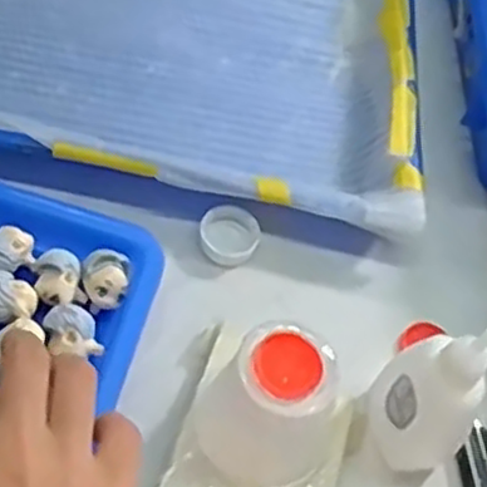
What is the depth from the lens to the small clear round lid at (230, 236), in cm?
41.8
